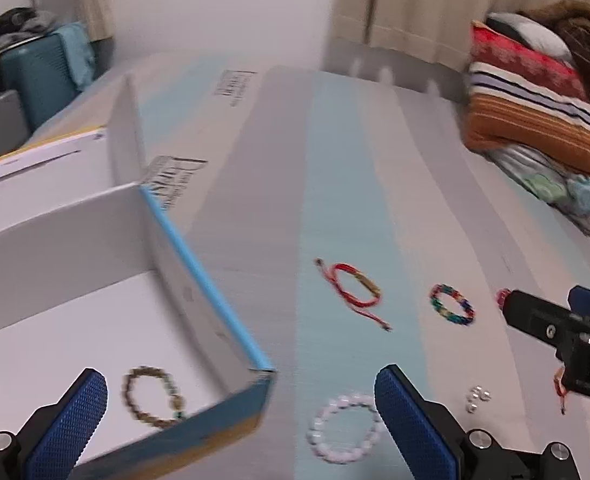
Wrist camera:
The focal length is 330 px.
deeper of the spot at pixel (277, 48) and the spot at pixel (187, 337): the spot at pixel (277, 48)
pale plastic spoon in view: no
striped bed (x, y): (340, 154)
closer to viewer the spot at pixel (490, 80) vs the spot at pixel (332, 408): the spot at pixel (332, 408)
